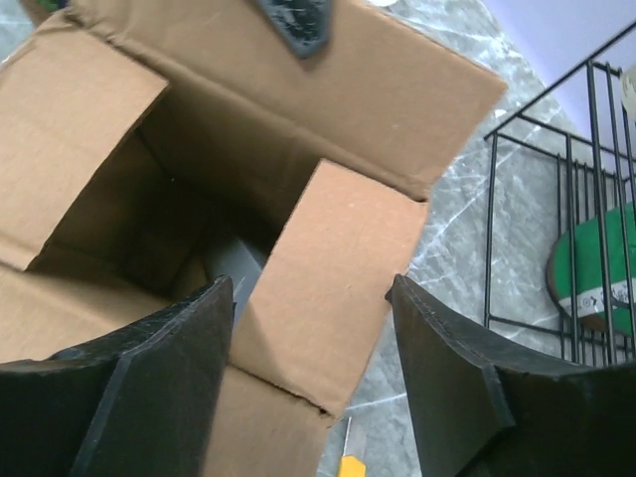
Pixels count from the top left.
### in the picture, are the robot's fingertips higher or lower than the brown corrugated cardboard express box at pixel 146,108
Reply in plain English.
The robot's fingertips are lower in the picture.

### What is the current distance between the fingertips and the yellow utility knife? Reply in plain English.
251 mm in a straight line.

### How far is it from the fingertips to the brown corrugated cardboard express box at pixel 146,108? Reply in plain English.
95 mm, roughly.

